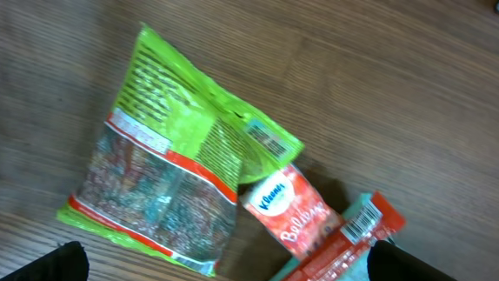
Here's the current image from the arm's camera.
Query: What's the forward offset of the white label at (x=274, y=192) from the fingertips along the tool axis?
Result: 4.6 inches.
Query: How far is it from the fingertips to the green plastic snack packet?
Result: 4.5 inches.
Query: lateral delta fingertips to the white label at (x=274, y=192)
Result: Right by 1.4 inches.
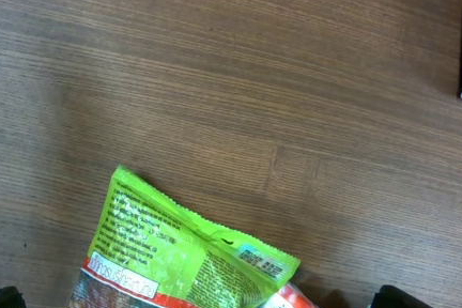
Query: What's the forward offset of the green plastic snack packet from the fingertips along the tool axis?
Result: 4.1 inches.
Query: How far is it from the fingertips to the white label at (x=118, y=274)?
Result: 5.5 inches.
Query: lateral delta fingertips to the green plastic snack packet
Result: Left by 0.5 inches.
